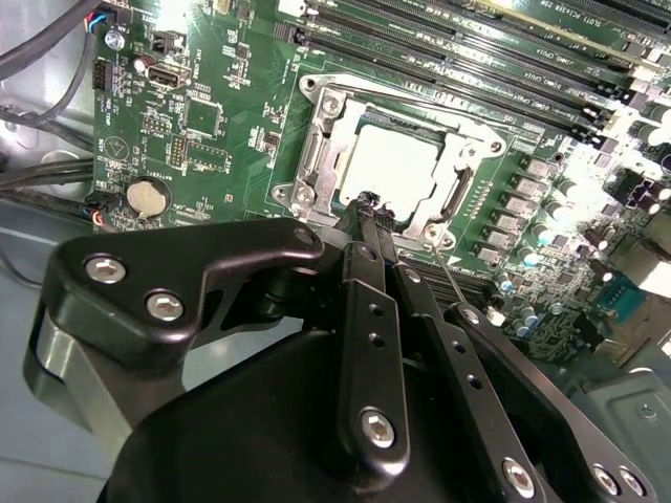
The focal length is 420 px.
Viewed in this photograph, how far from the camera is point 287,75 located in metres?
0.188

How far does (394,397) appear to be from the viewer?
0.070 metres

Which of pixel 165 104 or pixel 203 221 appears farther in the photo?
pixel 203 221

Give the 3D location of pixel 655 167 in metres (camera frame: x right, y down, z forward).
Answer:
(0.159, -0.041, 0.203)

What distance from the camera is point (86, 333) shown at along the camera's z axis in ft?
0.217

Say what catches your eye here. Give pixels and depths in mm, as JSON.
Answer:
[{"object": "coin battery", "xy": [147, 196], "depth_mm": 213}, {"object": "silvery cpu cover", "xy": [315, 158], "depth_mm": 200}, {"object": "green motherboard", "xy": [209, 116], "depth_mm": 198}]

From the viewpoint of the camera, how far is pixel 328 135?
19.6 centimetres

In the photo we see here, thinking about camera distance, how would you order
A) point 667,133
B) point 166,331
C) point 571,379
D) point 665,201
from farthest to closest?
point 571,379, point 665,201, point 667,133, point 166,331

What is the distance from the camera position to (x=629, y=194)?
200 mm

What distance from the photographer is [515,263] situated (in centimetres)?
23.4

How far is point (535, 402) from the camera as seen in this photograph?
0.095 metres

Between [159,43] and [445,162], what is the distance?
13.9 centimetres

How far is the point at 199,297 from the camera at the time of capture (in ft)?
0.247

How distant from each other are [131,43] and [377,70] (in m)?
0.110

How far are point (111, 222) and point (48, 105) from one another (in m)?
0.067

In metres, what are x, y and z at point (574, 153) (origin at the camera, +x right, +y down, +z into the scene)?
(0.118, -0.047, 0.202)

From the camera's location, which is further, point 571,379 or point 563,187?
point 571,379

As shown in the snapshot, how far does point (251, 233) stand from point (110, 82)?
0.468ft
